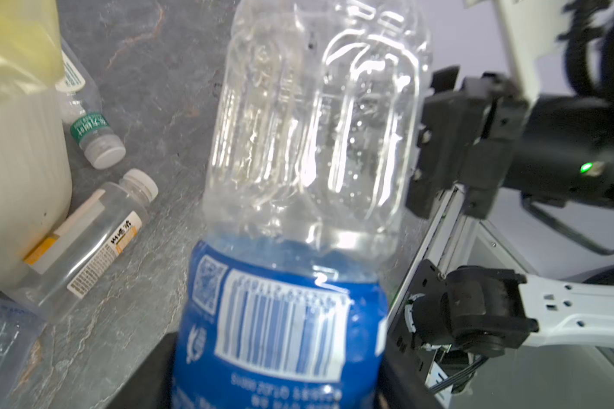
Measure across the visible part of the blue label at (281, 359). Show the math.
Physical size ≈ 4.8 cm
Edges: (178, 342), (376, 375)
Size in pixels = √((376 - 178)² + (375 - 342)²) = 201 px
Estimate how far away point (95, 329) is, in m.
0.287
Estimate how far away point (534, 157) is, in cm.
16.2
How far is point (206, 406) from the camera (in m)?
0.064
